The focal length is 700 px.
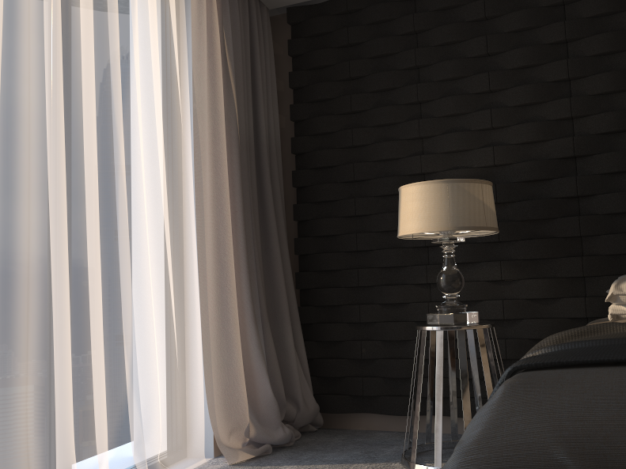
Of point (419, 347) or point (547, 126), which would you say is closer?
point (419, 347)

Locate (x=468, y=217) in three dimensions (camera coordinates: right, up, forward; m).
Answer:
(0.67, 0.07, 2.95)

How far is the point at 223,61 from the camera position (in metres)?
3.53

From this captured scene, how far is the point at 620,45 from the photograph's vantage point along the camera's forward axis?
330 centimetres

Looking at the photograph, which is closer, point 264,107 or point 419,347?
point 419,347

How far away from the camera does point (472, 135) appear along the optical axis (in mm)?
3633

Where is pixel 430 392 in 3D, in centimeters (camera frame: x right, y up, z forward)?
(56, -75, 330)

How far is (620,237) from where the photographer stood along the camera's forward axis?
3249mm

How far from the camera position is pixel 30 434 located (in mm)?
2211

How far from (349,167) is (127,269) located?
166 centimetres

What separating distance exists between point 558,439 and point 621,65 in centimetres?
257

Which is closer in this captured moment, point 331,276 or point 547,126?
point 547,126

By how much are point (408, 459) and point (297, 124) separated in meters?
2.02

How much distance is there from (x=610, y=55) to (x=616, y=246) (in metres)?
0.95

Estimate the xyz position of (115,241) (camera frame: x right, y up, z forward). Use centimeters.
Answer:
(-72, -3, 261)

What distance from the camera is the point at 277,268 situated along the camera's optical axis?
3.79m

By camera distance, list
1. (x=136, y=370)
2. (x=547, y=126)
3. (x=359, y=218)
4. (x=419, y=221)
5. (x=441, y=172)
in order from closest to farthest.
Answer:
(x=136, y=370) < (x=419, y=221) < (x=547, y=126) < (x=441, y=172) < (x=359, y=218)

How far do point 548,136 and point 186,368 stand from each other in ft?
6.83

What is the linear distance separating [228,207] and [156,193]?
0.52 metres

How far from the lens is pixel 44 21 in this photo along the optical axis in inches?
90.9

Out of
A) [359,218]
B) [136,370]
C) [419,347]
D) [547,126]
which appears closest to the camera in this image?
[136,370]

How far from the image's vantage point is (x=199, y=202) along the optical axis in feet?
10.7

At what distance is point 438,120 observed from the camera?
12.2 feet
